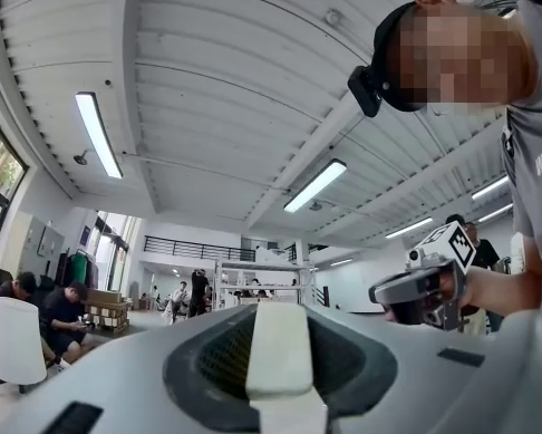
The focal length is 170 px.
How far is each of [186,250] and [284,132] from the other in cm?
595.1

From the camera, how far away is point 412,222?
13.087ft

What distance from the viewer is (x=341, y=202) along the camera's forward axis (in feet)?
10.415

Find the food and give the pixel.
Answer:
(281,351)

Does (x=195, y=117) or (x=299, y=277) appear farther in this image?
(x=299, y=277)

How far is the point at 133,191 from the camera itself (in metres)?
2.611

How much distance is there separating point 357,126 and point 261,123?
106.6 cm

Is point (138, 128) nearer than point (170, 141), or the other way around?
point (138, 128)

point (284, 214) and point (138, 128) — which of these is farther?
point (284, 214)

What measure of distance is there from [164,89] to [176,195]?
1956 millimetres

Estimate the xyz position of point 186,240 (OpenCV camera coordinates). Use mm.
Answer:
(-3263, 890, 6111)

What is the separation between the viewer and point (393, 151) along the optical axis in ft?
6.329

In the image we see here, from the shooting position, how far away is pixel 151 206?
9.140 feet

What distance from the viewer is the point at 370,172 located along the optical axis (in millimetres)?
2343

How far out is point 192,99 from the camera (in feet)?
4.492

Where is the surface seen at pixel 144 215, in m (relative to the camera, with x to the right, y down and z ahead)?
(-2.531, -0.043, 2.929)

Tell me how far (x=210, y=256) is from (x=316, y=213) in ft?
14.759

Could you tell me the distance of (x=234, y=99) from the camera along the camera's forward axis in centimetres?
141.9
